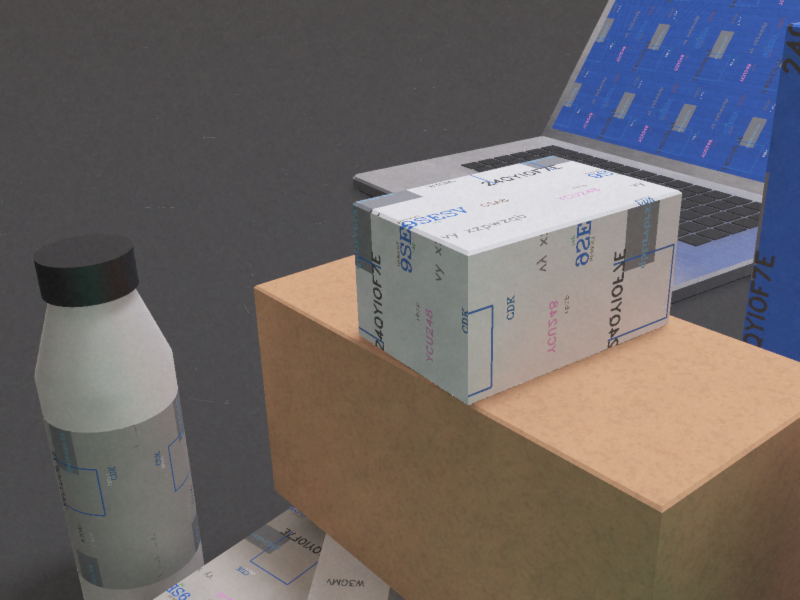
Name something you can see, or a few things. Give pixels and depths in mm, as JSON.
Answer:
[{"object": "box", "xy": [513, 271], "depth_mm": 216}]

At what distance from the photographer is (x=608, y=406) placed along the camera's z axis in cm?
22.1

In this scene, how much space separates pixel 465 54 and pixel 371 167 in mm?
694

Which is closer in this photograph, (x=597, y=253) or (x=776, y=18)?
(x=597, y=253)

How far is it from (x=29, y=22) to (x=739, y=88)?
1.865 metres

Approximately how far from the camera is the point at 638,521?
0.620 ft

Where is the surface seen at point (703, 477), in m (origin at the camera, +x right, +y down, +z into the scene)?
(0.066, 0.039, 0.192)

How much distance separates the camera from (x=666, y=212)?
24.3 cm

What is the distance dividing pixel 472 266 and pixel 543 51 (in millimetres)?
1349

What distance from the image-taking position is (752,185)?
0.706 metres

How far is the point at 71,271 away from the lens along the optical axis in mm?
266

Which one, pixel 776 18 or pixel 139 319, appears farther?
pixel 776 18

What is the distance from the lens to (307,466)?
30.5cm

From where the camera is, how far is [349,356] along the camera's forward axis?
0.263 meters

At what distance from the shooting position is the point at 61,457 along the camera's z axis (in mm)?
289

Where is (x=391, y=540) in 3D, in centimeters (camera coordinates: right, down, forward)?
(-0.3, 7.4, 27.4)

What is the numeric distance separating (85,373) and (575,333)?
15.0 centimetres

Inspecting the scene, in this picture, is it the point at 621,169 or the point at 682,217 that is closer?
the point at 682,217
